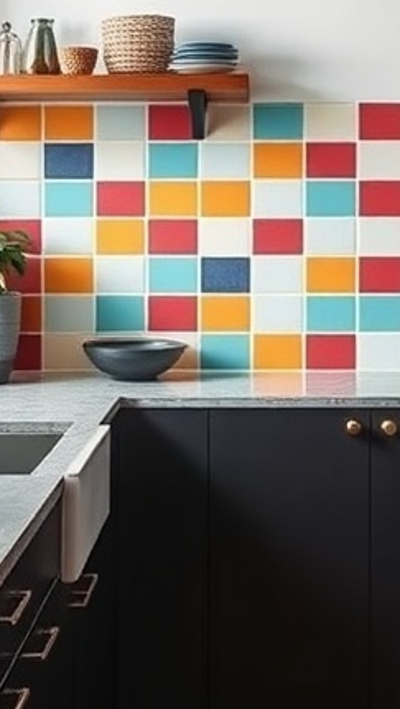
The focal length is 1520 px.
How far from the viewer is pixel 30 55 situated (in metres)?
3.77

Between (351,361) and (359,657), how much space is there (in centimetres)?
82

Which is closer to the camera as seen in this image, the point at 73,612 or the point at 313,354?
the point at 73,612

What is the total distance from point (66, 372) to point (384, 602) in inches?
41.3

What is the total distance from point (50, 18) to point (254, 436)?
4.06 feet

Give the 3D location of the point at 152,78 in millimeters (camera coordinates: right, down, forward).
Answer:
(-113, -653, 3579)

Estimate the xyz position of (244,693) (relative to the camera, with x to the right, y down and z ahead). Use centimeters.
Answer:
(10, 76, 346)

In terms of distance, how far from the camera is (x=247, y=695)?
3.46 meters

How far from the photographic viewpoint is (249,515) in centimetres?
343

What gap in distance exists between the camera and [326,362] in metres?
3.94

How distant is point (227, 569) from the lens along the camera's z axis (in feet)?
11.3

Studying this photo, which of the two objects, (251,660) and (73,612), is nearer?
(73,612)

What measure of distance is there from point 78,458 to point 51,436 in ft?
1.58

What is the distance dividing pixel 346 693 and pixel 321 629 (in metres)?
0.16

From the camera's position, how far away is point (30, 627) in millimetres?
2207

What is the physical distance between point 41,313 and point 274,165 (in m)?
0.71

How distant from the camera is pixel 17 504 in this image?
2.27 metres

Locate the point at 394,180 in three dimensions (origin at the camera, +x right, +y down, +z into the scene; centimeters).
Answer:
(50, -45, 390)

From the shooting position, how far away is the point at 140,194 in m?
3.94

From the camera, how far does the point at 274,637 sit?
346 cm

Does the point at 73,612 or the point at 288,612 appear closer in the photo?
the point at 73,612
